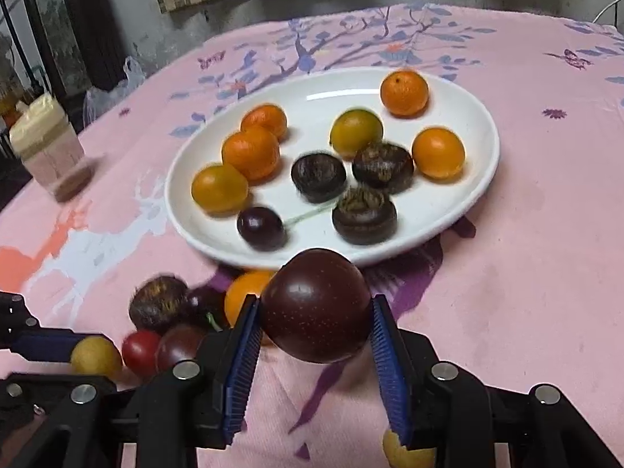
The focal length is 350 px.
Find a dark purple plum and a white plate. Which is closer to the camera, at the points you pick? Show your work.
Dark purple plum: pixel (316, 313), depth: about 10.5 cm
White plate: pixel (478, 124), depth: about 24.1 cm
Compare the depths: 10.5 < 24.1
Closer: dark purple plum
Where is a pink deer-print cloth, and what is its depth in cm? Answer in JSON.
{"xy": [601, 227], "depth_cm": 17.3}
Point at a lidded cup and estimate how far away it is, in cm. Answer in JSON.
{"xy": [48, 152], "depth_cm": 31.7}
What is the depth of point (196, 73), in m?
0.572
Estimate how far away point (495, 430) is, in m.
0.063
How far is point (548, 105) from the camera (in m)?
0.284
